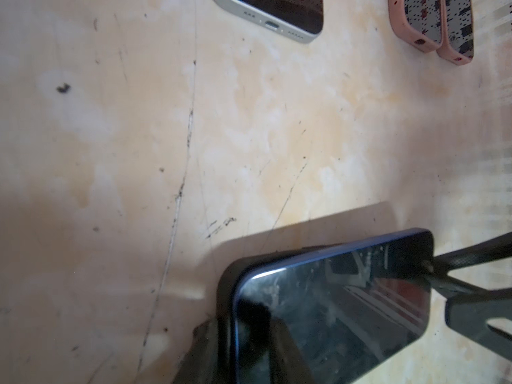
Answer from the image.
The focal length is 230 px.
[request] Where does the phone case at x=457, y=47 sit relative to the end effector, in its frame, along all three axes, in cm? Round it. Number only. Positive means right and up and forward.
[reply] +22, +11, +21
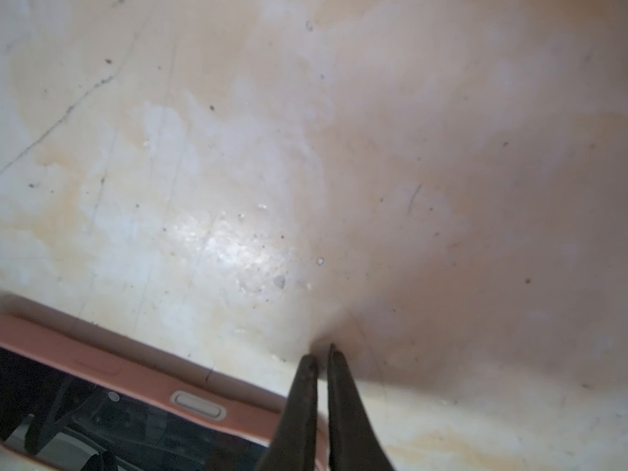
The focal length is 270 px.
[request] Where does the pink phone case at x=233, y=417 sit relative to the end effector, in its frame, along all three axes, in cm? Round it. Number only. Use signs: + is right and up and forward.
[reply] -3, -2, +0
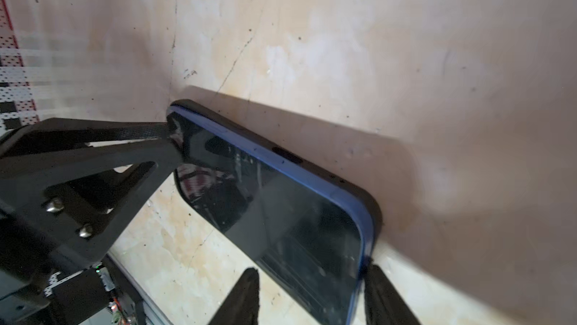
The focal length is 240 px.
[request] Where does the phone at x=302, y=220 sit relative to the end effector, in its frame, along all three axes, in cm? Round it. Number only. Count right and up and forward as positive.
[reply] +0, +1, +2
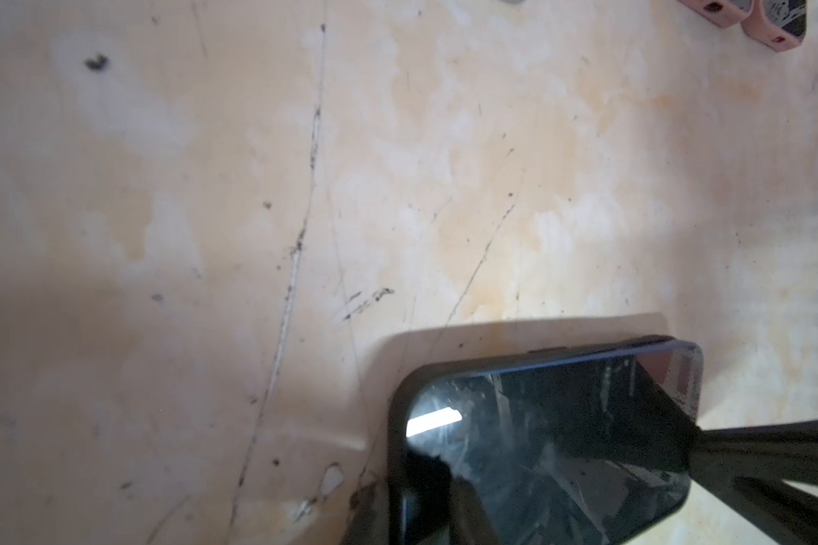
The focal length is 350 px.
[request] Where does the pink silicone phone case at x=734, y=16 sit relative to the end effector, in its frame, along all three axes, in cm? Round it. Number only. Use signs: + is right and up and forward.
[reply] +17, +13, +17
